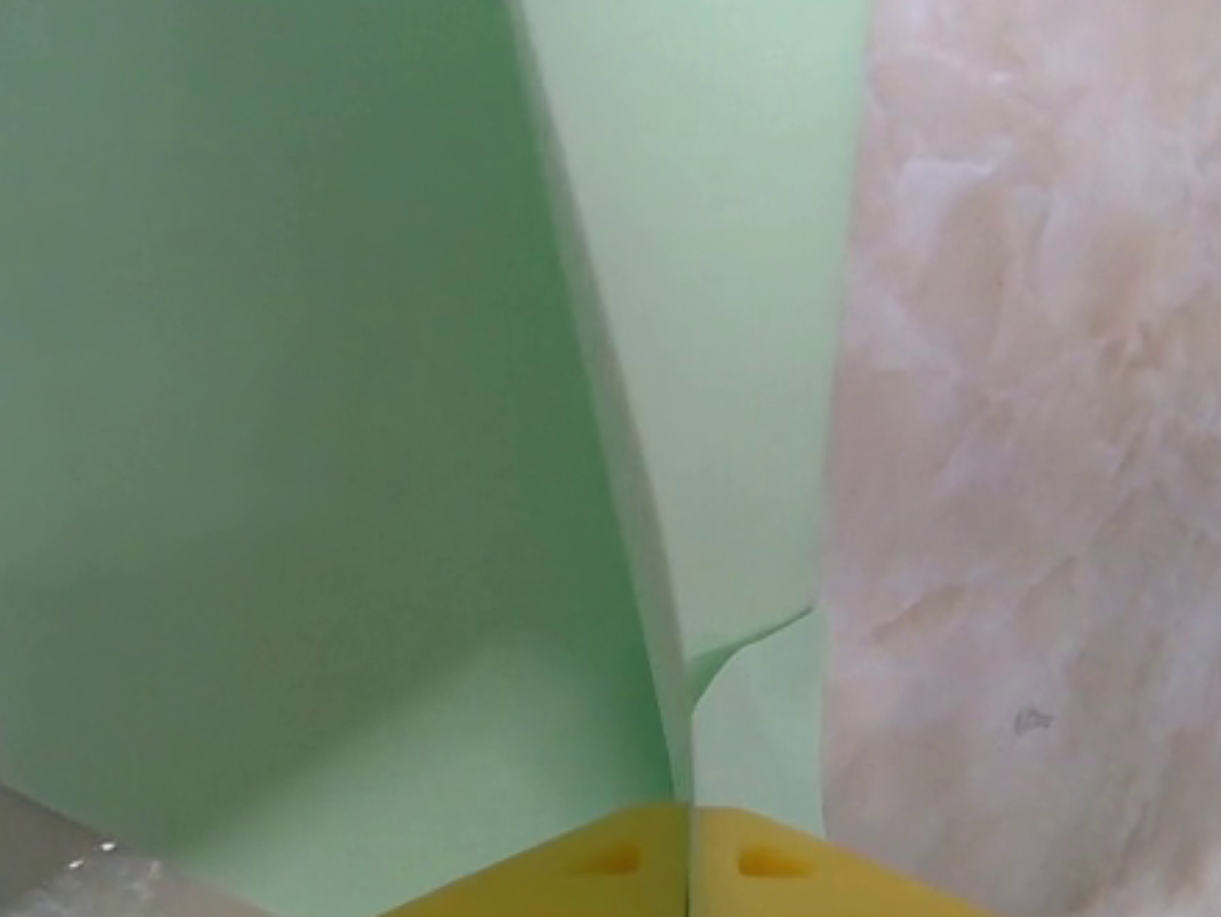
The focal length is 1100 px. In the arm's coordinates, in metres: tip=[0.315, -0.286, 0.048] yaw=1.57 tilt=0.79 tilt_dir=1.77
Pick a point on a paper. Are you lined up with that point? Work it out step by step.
Paper: pixel (313, 341)
Where the gripper would land if it went straight down: (482, 722)
Offset right in the picture ≈ -0.014 m
Offset up in the picture ≈ 0.042 m
Picture right, in the arm's axes = (cos(yaw), sin(yaw)) = (cos(1.57), sin(1.57)) = (0.001, 1.000)
Picture up, in the arm's axes = (-sin(yaw), cos(yaw)) = (-1.000, 0.001)
Move = offset right × picture right + offset up × picture up = -0.014 × (0.001, 1.000) + 0.042 × (-1.000, 0.001) = (-0.042, -0.014) m
Target = tip + move = (0.315, -0.286) + (-0.042, -0.014) = (0.273, -0.300) m
Length of the move = √((-0.042)² + (-0.014)²) = 0.044 m
Lined up (within 0.02 m)? 0.044 ≥ 0.02, so no
